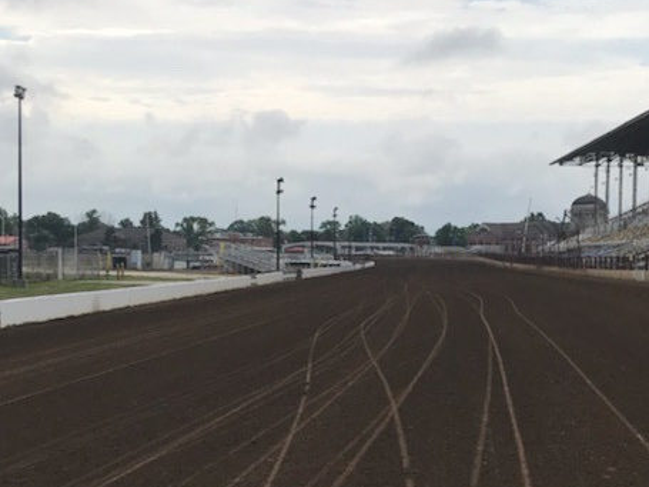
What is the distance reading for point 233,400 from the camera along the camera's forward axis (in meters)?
11.8

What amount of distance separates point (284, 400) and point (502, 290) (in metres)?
29.9

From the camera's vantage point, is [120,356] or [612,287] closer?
[120,356]

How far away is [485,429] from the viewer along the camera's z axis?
9.50m

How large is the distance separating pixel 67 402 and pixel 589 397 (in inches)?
246

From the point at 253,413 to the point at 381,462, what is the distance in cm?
292

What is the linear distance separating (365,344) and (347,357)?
2.18 m

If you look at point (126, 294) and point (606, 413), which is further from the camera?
point (126, 294)

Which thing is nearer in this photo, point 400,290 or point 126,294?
point 126,294

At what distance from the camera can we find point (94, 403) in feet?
39.2

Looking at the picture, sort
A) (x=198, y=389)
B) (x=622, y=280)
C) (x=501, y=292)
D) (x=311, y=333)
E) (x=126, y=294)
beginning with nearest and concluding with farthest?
(x=198, y=389), (x=311, y=333), (x=126, y=294), (x=501, y=292), (x=622, y=280)

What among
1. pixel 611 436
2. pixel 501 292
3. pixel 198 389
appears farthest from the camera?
pixel 501 292

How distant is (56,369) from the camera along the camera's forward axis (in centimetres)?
1553

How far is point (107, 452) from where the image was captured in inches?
355

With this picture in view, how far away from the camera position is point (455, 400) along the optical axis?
1131 cm

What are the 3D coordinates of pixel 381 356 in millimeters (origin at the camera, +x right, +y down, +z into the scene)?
(956, 1882, 16252)

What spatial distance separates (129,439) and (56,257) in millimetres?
47415

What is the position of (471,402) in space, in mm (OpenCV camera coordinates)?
(1700, 1835, 11175)

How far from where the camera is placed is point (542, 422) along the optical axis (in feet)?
32.0

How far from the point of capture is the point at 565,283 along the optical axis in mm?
46897

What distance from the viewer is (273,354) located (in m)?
16.8

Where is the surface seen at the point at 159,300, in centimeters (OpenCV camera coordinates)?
(-592, 208, 3607)

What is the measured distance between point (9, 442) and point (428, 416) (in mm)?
4160
